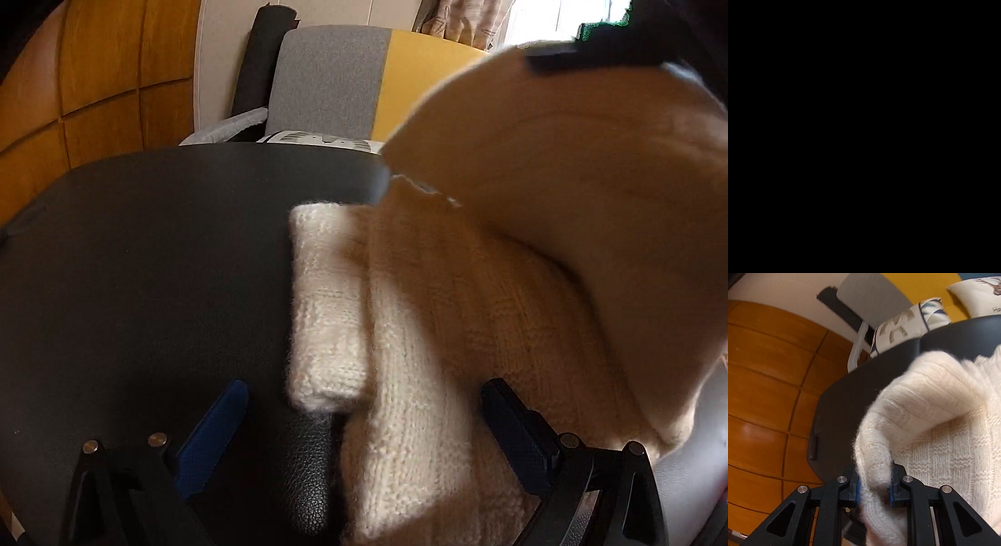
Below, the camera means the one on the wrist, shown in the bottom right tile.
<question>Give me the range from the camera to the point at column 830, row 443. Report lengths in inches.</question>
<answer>22.3 in</answer>
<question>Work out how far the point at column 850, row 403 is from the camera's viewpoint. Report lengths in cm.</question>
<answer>52.3 cm</answer>
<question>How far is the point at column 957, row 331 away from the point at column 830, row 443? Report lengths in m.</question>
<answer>0.635 m</answer>
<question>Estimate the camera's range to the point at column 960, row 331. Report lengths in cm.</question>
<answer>20.4 cm</answer>
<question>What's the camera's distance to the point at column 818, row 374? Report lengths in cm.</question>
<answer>111.7 cm</answer>
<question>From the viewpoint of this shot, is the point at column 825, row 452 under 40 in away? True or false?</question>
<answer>True</answer>
